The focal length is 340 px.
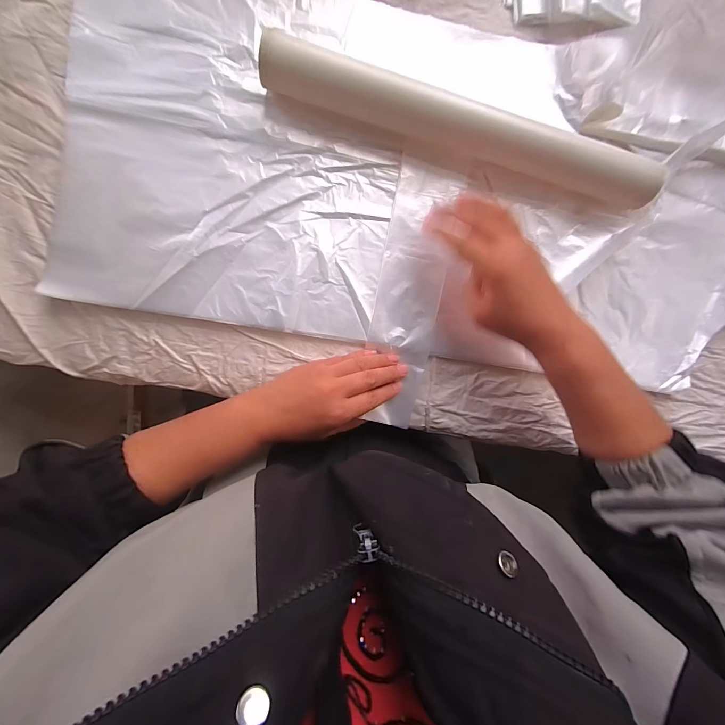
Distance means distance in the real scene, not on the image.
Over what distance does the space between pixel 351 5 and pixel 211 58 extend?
13.7 centimetres

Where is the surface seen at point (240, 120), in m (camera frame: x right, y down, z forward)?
(-0.109, -0.217, 0.301)

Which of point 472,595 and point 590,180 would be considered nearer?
point 472,595

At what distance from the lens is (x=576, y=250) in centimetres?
33.0

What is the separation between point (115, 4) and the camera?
284mm

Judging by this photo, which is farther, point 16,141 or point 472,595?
point 16,141

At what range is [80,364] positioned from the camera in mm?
320

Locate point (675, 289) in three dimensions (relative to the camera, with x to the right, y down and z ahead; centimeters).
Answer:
(32.0, -7.5, 34.4)

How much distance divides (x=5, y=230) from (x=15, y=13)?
7.12 inches

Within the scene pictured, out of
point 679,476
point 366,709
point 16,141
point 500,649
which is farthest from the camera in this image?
point 16,141

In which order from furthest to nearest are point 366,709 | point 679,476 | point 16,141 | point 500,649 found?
1. point 16,141
2. point 679,476
3. point 366,709
4. point 500,649

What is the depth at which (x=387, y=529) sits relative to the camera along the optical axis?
16.9 centimetres

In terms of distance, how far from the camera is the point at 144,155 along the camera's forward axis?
0.973 ft

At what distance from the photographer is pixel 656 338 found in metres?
0.341

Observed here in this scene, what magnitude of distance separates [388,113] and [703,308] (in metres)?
0.368

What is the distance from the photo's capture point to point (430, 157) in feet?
1.046

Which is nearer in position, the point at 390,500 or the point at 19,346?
the point at 390,500

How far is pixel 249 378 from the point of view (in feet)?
1.077

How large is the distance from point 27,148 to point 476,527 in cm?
46.2

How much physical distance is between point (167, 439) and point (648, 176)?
1.542ft

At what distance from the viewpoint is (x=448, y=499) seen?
0.167m

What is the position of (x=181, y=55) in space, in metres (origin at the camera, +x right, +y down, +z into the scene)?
(-0.157, -0.266, 0.291)

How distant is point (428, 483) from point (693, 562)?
190mm
